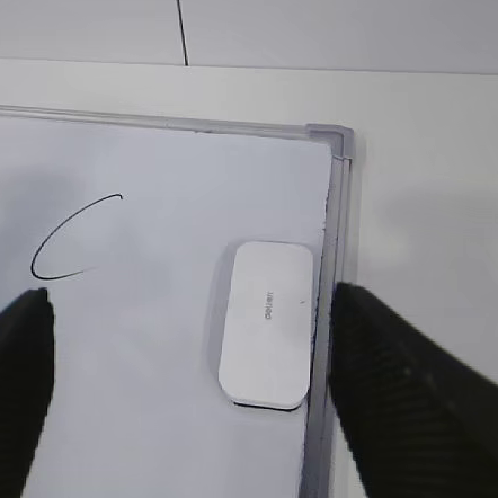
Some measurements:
1. Width of the eraser please.
1. 3.3 cm
2. 1.7 cm
3. 6.5 cm
3
2. If I'm looking through this camera, how far away is the eraser?
1. 19.2 cm
2. 41.4 cm
2
